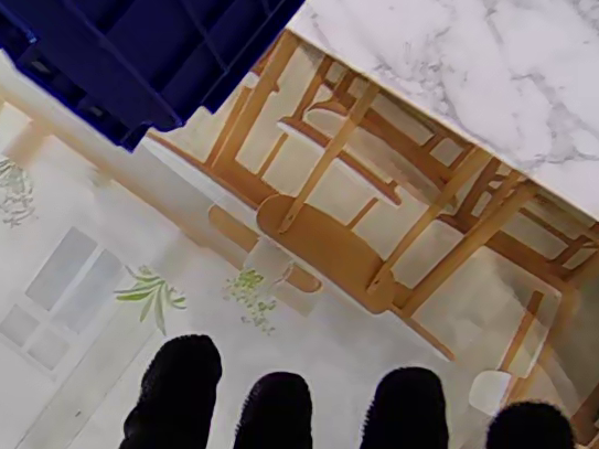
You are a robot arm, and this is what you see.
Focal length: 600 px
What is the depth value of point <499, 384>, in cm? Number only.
66.8
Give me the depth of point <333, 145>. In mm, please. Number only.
661
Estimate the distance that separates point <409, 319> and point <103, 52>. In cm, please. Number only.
53.0
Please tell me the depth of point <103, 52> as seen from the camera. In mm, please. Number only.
204
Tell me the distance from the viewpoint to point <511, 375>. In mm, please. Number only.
668
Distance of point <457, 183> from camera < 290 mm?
No
